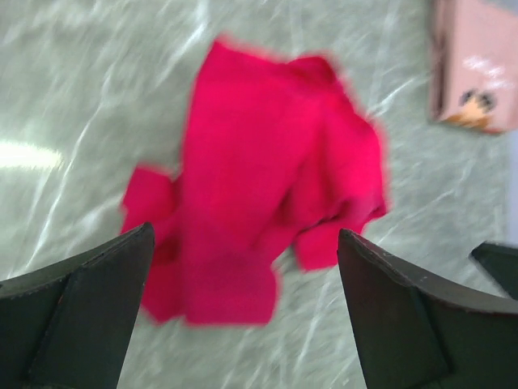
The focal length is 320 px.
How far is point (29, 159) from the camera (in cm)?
22.5
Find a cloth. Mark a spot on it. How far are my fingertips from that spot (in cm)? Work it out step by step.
Where the fingertips would meet: at (245, 234), depth ≈ 14.9 cm
Cloth: at (283, 166), depth ≈ 24.4 cm
Forward = object depth − fingertip depth = 24.4 − 14.9 = 9.5 cm
Right of the fingertips ≈ 2.6 cm
Down from the fingertips ≈ -4.1 cm
Straight-line distance = √(forward² + right² + down²) = √(9.5² + 2.6² + (-4.1)²) = 10.7 cm
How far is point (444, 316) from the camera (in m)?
0.063
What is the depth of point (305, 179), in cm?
25.4
